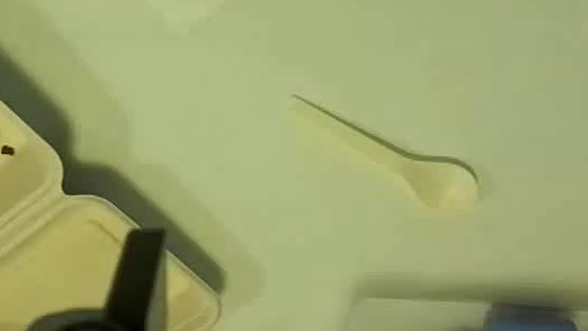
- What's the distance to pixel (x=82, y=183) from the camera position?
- about 21.2 in
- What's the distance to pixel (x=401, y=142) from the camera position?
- about 21.3 in
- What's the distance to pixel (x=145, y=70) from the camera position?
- about 19.7 in
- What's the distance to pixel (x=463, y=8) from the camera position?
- about 19.6 in
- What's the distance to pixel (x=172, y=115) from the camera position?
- about 20.4 in
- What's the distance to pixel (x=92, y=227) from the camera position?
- about 21.7 in
